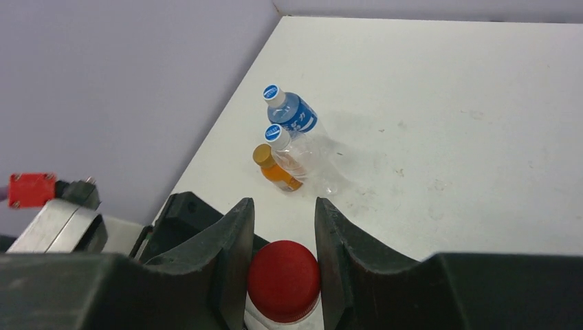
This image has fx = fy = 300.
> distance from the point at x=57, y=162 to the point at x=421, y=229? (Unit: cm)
about 69.6 cm
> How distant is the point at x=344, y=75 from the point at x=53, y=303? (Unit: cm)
about 70.8 cm
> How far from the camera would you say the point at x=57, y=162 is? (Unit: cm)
about 59.4 cm
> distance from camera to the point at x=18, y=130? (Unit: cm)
about 53.3 cm
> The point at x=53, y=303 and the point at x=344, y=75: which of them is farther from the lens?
the point at x=344, y=75
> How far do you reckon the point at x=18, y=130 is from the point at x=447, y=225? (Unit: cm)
about 75.3 cm
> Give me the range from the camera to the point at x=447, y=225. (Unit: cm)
about 45.8 cm
